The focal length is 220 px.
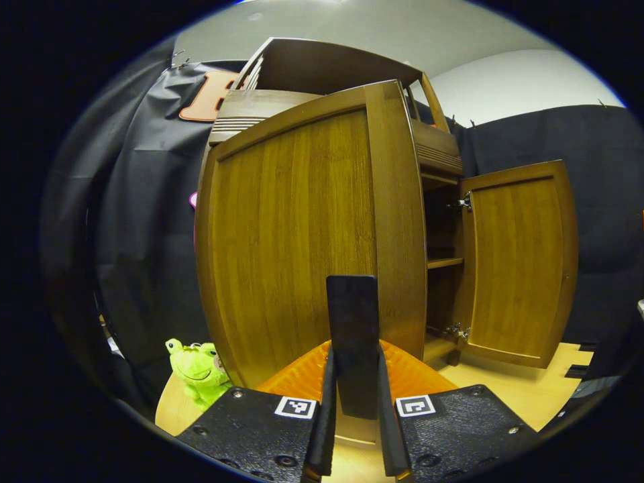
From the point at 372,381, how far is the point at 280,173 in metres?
0.200

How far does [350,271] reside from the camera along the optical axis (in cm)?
15.5

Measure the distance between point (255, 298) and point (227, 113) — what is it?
1.036 ft

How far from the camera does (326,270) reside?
0.165 meters

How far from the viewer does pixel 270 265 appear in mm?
193

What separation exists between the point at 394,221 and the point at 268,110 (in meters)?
0.308

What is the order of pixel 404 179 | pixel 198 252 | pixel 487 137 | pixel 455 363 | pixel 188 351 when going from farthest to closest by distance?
pixel 487 137 > pixel 455 363 > pixel 188 351 > pixel 198 252 > pixel 404 179

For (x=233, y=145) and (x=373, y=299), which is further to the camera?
(x=233, y=145)

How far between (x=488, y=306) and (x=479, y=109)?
60.75 inches

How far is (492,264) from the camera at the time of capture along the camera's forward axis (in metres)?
0.341

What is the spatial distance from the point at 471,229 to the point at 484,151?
0.951 m

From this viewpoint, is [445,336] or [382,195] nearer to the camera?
[382,195]

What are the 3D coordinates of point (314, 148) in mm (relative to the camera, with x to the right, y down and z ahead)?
(-9, -92, 172)

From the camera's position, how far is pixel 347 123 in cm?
15.6

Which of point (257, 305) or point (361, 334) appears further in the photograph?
point (257, 305)

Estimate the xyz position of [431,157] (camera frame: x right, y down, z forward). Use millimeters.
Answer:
(228, -211, 387)

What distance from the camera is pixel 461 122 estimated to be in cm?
108.5

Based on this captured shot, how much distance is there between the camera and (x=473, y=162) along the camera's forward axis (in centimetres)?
94.0

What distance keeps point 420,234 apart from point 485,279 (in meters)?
0.381

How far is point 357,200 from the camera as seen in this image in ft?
0.508

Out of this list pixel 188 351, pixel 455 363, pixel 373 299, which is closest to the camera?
pixel 373 299

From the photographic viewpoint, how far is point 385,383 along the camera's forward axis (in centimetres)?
7.5

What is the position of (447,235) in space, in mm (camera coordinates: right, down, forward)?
(311, -20, 472)
